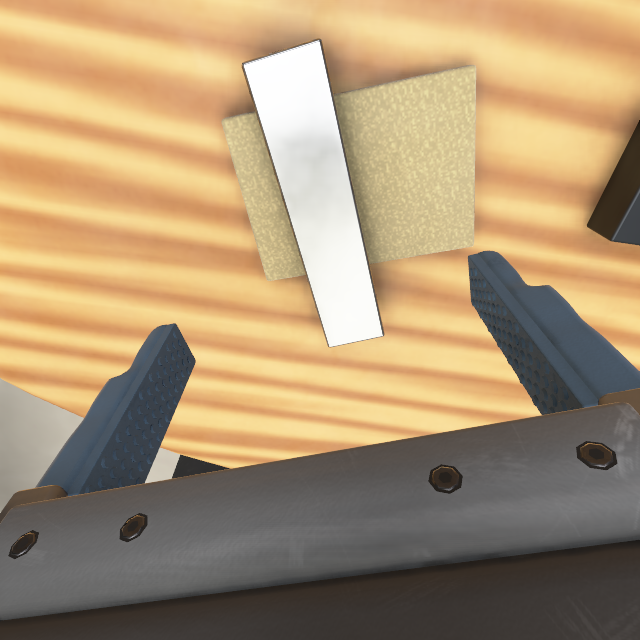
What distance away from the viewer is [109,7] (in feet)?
0.728

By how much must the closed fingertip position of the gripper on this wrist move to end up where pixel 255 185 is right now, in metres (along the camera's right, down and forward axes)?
(-0.042, -0.084, 0.107)

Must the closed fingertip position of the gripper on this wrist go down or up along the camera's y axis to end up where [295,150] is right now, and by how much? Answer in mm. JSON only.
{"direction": "up", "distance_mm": 95}

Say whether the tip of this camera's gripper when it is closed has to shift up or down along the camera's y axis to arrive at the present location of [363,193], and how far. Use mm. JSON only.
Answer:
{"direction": "up", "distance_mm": 79}

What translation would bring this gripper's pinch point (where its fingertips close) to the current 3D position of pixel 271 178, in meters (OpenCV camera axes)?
(-0.031, -0.088, 0.104)

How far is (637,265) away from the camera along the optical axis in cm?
30.2

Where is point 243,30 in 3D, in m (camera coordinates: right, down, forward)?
(-0.043, -0.162, 0.227)

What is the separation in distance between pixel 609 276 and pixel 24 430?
1.782 m

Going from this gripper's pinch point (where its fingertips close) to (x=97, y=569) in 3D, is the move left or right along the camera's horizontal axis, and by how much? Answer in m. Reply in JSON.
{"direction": "left", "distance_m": 0.034}

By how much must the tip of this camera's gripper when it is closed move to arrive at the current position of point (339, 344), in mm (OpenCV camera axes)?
(14, 21, 151)

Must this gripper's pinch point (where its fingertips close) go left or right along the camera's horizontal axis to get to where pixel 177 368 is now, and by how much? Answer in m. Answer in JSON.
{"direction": "left", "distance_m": 0.053}

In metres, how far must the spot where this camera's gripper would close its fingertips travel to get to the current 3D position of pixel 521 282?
0.069

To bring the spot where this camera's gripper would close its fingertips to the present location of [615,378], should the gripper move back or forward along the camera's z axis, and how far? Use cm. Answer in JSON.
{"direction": "back", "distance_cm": 7.3}

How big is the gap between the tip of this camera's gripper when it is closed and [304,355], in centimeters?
19.6

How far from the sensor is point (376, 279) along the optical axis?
12.16 inches

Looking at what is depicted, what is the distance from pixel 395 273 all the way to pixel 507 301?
7.69 inches

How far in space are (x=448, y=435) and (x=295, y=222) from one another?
21.0cm

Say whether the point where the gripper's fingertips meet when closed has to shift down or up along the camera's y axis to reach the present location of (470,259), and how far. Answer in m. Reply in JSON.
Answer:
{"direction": "up", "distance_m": 0.018}

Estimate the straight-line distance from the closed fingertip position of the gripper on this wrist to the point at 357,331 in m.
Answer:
0.148

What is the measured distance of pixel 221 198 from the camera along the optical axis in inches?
10.90
